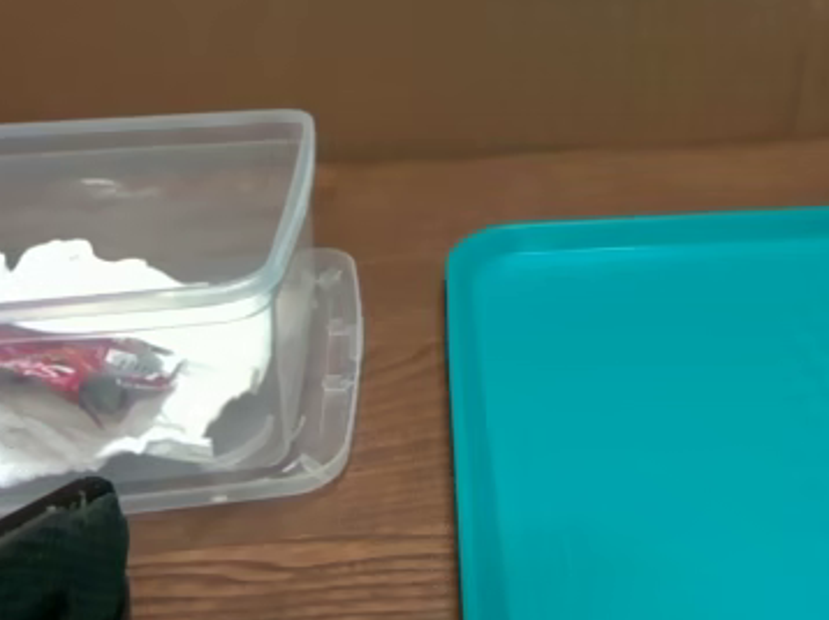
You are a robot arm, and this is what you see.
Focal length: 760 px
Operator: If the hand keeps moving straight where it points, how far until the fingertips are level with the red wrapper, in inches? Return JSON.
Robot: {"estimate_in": 6.3}
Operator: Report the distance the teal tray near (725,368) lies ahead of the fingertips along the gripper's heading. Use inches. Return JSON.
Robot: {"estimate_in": 9.5}
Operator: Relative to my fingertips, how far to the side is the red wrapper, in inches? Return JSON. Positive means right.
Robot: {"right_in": -5.6}
